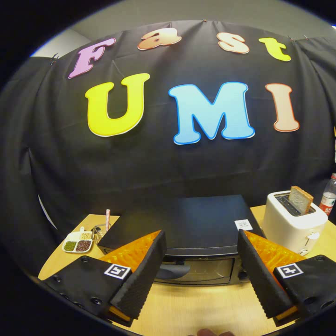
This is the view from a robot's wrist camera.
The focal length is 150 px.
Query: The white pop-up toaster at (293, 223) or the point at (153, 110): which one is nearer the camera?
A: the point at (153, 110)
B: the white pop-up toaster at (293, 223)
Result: B
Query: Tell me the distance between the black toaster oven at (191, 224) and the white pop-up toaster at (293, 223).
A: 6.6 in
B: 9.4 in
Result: B
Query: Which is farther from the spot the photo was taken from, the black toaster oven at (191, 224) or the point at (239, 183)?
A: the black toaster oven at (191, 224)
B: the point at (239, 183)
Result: B
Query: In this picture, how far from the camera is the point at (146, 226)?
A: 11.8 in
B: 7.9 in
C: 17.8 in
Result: A
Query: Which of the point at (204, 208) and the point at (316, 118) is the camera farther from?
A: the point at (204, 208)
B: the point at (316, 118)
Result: B
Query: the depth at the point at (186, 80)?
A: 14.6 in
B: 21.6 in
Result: B
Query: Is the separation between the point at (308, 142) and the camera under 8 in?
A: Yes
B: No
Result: B
